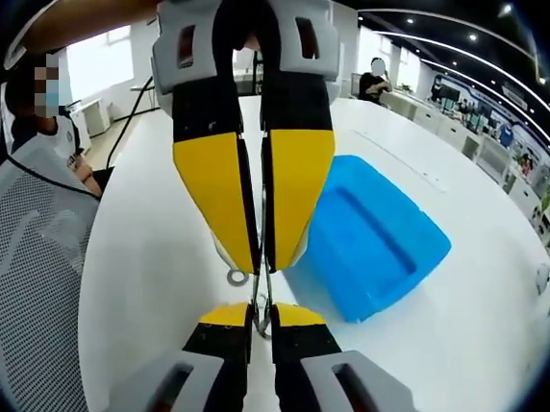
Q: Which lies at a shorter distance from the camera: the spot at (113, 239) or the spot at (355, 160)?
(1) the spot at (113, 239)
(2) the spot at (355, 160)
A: (1)
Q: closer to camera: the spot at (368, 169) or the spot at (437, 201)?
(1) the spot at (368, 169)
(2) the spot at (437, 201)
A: (1)
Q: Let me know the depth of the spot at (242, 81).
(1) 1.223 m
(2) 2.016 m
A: (2)
